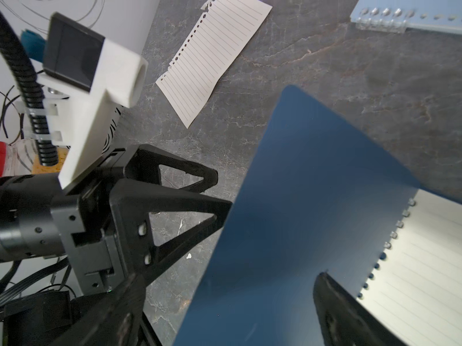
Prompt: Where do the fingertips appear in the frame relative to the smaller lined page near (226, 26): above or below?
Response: below

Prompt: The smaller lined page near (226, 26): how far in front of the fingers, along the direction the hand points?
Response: 31.8 centimeters

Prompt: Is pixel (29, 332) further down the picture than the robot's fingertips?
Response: yes

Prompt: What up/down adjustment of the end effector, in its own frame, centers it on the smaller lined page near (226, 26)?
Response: up by 14.4 centimeters

